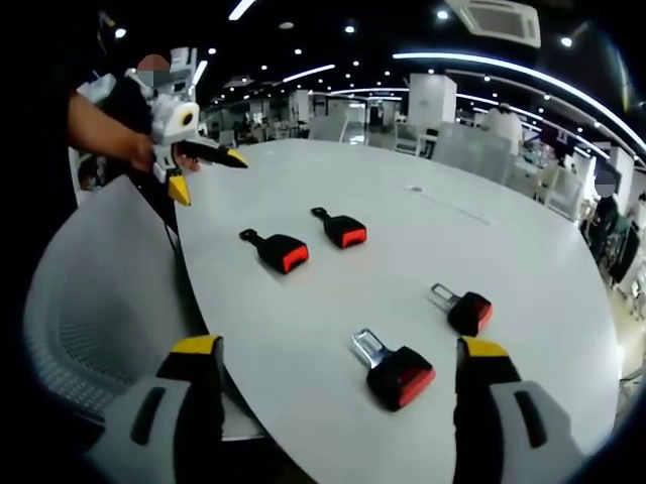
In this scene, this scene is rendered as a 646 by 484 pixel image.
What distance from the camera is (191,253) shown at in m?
0.33

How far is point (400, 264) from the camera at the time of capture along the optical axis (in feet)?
1.01

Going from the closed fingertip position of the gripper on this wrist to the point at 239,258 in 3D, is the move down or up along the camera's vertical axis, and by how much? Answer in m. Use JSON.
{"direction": "up", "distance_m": 0.044}

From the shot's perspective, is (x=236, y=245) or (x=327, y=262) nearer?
(x=327, y=262)

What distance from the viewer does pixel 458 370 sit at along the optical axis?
8.0 cm

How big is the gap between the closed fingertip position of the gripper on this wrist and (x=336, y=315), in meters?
0.11

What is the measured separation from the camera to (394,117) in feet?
16.32

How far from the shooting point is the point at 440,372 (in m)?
0.17

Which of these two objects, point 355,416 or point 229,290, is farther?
point 229,290

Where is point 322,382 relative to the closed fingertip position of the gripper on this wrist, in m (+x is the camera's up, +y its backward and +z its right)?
(-0.063, -0.043, -0.011)

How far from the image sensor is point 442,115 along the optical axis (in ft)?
12.10

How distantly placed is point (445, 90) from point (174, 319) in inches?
222.11

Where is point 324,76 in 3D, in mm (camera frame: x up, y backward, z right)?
(5307, -5024, -171)

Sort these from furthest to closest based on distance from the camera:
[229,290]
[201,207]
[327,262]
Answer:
1. [201,207]
2. [327,262]
3. [229,290]

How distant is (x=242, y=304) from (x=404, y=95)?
6.62m

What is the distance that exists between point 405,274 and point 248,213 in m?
0.36

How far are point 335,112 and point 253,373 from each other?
677.3 centimetres

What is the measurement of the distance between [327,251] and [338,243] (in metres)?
0.02

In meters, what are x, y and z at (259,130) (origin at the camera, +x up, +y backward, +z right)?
(3.101, -4.823, -1.854)

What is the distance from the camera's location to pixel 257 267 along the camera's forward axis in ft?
0.99

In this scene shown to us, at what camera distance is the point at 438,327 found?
0.21 metres

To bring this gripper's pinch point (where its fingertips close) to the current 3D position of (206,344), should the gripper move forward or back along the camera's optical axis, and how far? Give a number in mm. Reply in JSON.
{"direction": "back", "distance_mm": 39}

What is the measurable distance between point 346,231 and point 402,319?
0.16 meters

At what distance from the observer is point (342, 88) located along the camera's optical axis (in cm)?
554.1

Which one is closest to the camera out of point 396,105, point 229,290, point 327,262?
point 229,290

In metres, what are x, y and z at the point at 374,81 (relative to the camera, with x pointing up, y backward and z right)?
(5.069, -4.929, 1.365)

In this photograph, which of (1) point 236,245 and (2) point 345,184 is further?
(2) point 345,184
